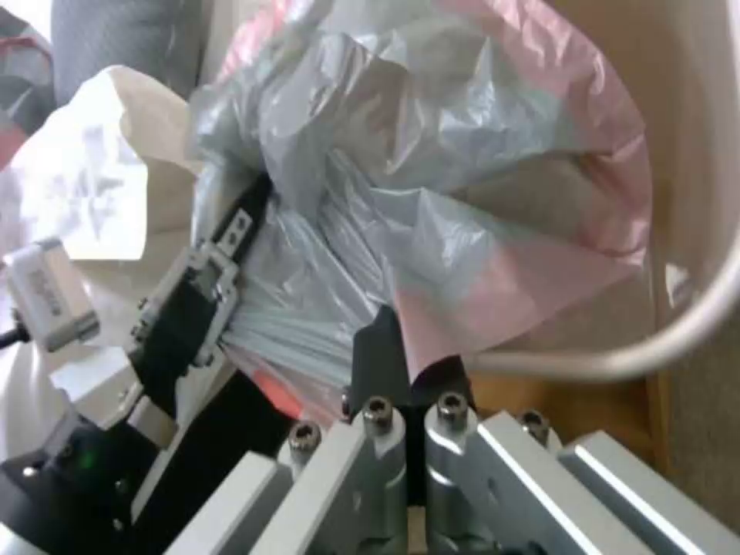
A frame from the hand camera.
[request] How much farther into the scene does the point at 708,416 lie than the point at 90,149, in cm?
[reply] 19.4
[request] Compared to the point at 82,361, how much farther from the lens is the point at 206,452, in cm?
[reply] 25.9
[request] Compute the depth of the point at 693,442 in camera coordinates. Measure in cm.
[reply] 53.1
[request] Give me the range from the camera to the point at 153,38. Measure in cm.
[reply] 55.7
[request] Please tell me the depth of the point at 117,469 as seen from the camera. Measure in cm.
[reply] 22.2
[request] What's the as-the-crow-flies distance from the point at 708,416 to the point at 117,469, in cm?
[reply] 72.0
